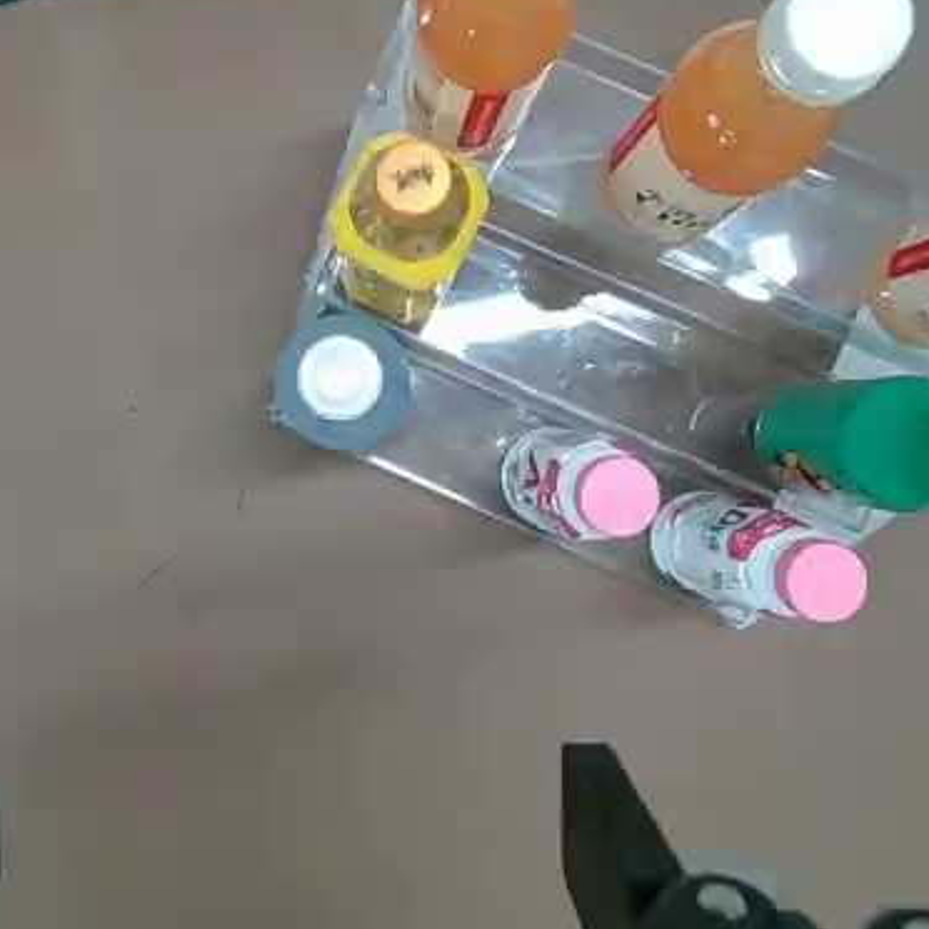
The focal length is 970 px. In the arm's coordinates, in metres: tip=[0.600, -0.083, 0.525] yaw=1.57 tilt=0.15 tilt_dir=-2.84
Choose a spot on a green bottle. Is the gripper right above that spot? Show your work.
Green bottle: at (895, 440)
Spot straight below the gripper: (366, 515)
Gap right in the image: about 0.247 m
Gap up in the image: about 0.049 m
Image right, in the arm's axes = (cos(yaw), sin(yaw)) = (cos(1.57), sin(1.57)) = (0.001, 1.000)
Image up, in the arm's axes = (-sin(yaw), cos(yaw)) = (-1.000, 0.001)
Move = gap right * image right + gap up * image up = 0.247 * (0.001, 1.000) + 0.049 * (-1.000, 0.001) = (-0.049, 0.247) m
Target = tip + move = (0.600, -0.083) + (-0.049, 0.247) = (0.551, 0.164) m
Length of the move = sqrt((-0.049)^2 + 0.247^2) = 0.252 m
Lined up (within 0.02 m)? 0.252 >= 0.02, so no
